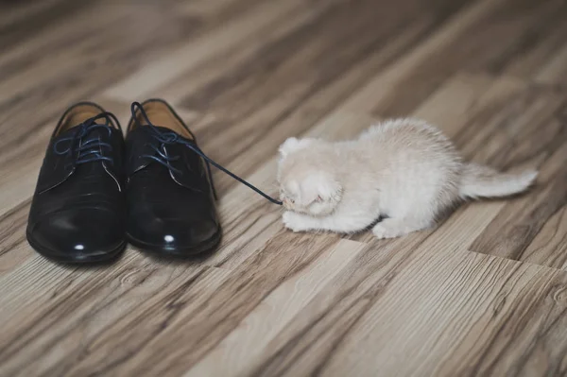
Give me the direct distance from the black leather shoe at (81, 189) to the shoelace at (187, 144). 0.14 metres
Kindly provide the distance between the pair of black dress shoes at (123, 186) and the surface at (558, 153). 0.58 metres
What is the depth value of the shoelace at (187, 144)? 1.35 metres
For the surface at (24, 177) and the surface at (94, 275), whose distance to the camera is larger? the surface at (24, 177)
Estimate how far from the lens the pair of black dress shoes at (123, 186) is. 1.33 metres
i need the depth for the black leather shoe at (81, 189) 1.29 metres
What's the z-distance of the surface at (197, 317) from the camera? 1.21 metres
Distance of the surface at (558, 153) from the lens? 1.50 metres
